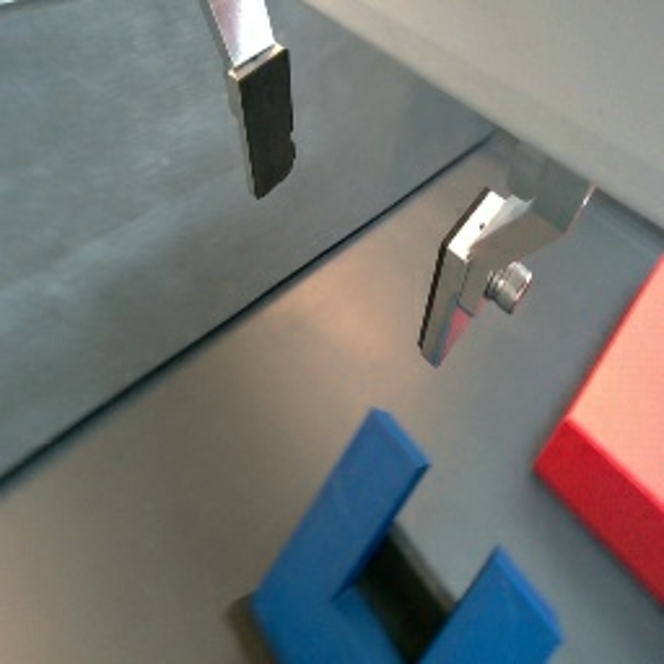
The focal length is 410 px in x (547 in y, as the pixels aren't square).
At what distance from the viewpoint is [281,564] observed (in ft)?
0.652

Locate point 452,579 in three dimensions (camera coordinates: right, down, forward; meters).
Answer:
(0.079, 0.115, 0.247)

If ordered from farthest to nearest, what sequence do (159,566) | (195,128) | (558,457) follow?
1. (195,128)
2. (558,457)
3. (159,566)

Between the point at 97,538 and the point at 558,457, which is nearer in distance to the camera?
the point at 97,538

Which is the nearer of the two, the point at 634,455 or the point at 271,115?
the point at 271,115

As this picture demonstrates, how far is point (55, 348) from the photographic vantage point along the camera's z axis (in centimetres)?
26.7

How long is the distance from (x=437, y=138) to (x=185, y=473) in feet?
1.253

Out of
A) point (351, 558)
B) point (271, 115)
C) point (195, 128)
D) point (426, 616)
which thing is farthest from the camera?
point (195, 128)

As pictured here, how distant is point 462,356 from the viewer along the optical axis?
337mm

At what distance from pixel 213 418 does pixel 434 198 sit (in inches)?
11.85

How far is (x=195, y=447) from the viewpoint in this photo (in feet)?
0.912

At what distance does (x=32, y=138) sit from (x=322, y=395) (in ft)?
0.781

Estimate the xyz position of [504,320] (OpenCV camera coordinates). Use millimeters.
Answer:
(161, -8, 362)

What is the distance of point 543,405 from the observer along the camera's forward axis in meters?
0.318

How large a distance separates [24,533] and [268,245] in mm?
225

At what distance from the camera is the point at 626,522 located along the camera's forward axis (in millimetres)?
244

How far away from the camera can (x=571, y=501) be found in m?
0.269

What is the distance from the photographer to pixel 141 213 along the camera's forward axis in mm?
299

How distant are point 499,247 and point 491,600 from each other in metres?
0.115

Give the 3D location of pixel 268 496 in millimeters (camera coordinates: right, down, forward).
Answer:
(-37, 81, 265)

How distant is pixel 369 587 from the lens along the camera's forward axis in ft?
0.768

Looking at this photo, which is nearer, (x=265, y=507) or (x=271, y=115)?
(x=271, y=115)

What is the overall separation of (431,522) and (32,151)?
1.057 feet
